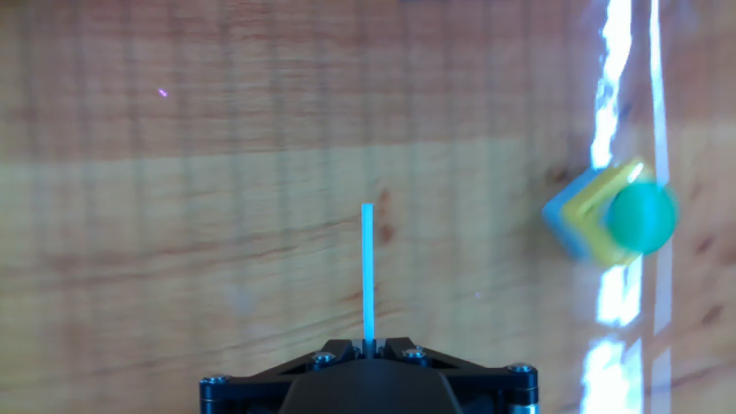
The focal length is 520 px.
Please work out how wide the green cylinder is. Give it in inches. 2.3 inches
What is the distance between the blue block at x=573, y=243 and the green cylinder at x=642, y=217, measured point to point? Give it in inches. 3.0 inches
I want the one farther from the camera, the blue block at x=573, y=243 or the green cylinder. the blue block
